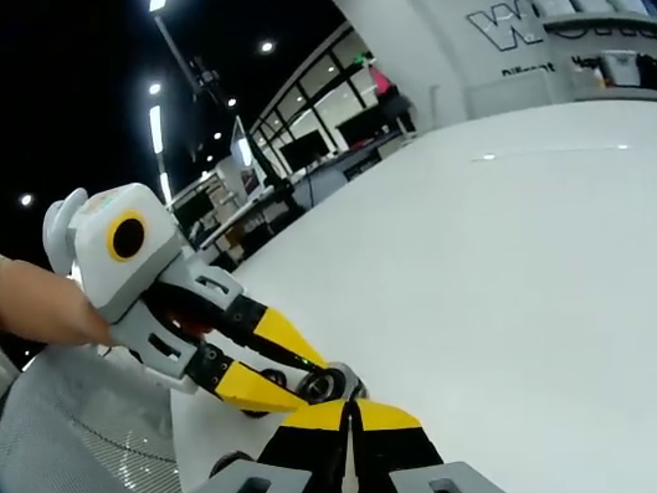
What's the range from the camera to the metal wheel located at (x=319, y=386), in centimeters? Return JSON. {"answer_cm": 13.2}
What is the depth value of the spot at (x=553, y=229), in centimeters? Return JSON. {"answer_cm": 15.5}
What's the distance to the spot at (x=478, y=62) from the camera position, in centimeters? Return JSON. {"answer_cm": 146.2}
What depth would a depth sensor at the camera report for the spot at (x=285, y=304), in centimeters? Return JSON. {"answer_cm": 29.5}
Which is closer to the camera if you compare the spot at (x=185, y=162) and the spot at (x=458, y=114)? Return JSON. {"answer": "spot at (x=458, y=114)"}
